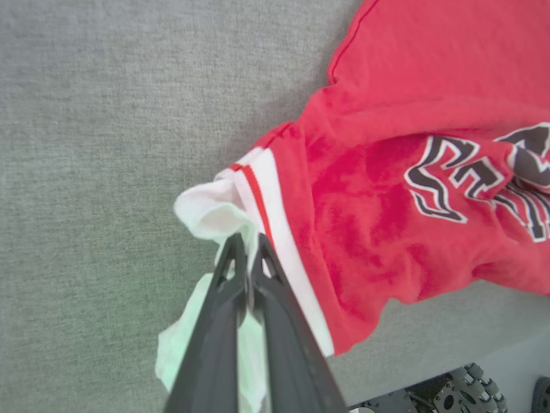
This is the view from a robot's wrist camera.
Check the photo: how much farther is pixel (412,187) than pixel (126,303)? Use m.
0.03
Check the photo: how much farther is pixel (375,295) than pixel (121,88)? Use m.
0.03
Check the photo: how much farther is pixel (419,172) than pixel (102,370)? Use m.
0.04
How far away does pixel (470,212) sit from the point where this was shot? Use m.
0.16
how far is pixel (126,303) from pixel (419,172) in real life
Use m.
0.16
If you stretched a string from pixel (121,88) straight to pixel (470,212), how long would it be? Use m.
0.18
